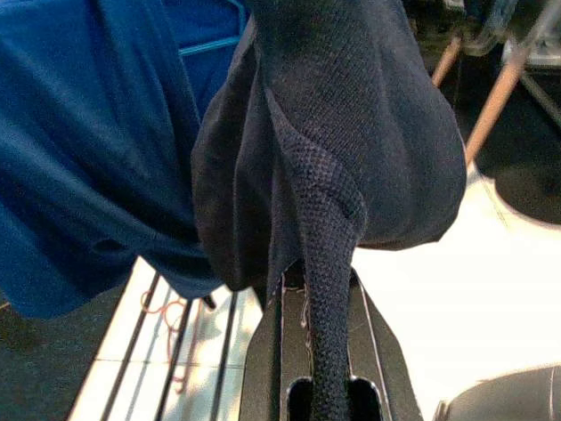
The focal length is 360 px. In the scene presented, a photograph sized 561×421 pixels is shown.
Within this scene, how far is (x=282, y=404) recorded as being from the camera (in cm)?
6.0

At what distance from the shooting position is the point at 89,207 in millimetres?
339

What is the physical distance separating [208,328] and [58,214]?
56.8 cm

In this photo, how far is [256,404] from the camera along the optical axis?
60 mm

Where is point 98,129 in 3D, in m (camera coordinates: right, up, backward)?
(-0.165, 0.073, -0.325)

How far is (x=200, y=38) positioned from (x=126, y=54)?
93 millimetres

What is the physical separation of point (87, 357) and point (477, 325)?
0.969 metres

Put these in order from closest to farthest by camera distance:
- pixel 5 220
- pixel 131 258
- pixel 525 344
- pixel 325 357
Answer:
1. pixel 325 357
2. pixel 5 220
3. pixel 131 258
4. pixel 525 344

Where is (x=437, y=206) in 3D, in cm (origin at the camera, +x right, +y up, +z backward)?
(6.1, 0.2, -13.8)

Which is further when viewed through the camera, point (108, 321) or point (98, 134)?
point (108, 321)

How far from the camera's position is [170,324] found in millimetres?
850

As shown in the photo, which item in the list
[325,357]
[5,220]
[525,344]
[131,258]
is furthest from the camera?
[525,344]

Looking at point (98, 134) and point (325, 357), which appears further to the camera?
point (98, 134)

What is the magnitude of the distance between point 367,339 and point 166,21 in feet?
1.155

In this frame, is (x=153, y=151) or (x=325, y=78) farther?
(x=153, y=151)

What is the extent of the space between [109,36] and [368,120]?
12.27 inches

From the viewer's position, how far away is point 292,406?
62 mm

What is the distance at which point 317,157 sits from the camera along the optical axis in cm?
7.4

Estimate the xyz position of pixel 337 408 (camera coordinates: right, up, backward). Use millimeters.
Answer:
(10, -34, -61)

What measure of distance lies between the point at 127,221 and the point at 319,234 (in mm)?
347

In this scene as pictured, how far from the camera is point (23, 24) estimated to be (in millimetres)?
271

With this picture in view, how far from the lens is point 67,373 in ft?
2.799

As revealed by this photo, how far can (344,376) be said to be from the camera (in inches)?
2.51
